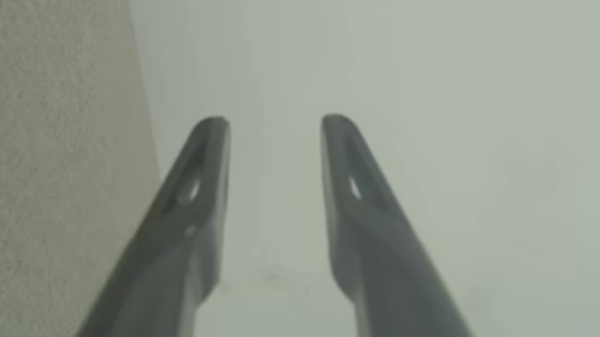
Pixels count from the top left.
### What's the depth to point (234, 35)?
Approximately 661 millimetres

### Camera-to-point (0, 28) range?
Approximately 219 millimetres

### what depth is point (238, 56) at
Approximately 682 millimetres

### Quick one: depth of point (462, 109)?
Approximately 733 millimetres

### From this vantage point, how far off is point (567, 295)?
Approximately 968 millimetres

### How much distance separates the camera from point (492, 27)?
Approximately 648 millimetres

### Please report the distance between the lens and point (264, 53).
Approximately 679 millimetres

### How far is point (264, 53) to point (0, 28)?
Approximately 475 millimetres

